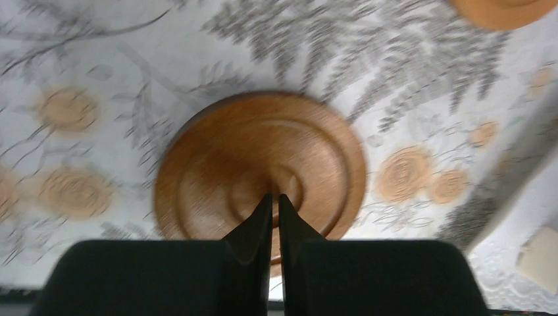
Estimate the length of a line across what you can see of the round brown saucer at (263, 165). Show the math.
Physical size: about 10.3 cm
Opposite edges: (160, 165), (366, 165)
Apparent size = 366 - 160 = 206 px
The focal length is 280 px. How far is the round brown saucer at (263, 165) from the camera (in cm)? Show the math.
Distance from the camera = focal length * physical size / apparent size = 280 * 10.3 / 206 = 14.0 cm
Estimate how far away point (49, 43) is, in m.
0.100
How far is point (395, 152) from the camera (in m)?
0.163
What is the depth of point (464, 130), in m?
0.169
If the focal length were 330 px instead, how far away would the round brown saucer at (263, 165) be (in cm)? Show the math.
Distance from the camera = focal length * physical size / apparent size = 330 * 10.3 / 206 = 16.5 cm
